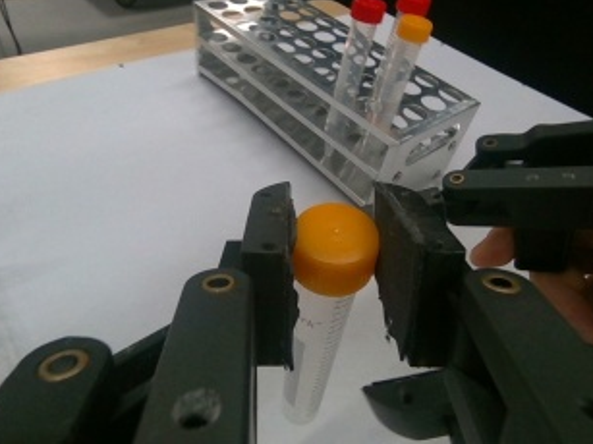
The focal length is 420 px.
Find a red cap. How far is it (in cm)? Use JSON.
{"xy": [367, 12], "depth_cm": 25.6}
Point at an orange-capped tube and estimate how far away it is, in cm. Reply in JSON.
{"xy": [337, 242], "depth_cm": 8.7}
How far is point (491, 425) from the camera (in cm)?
6.0
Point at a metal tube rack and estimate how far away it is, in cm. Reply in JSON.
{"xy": [267, 41], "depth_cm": 34.0}
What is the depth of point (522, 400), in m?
0.049
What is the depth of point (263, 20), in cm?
36.7
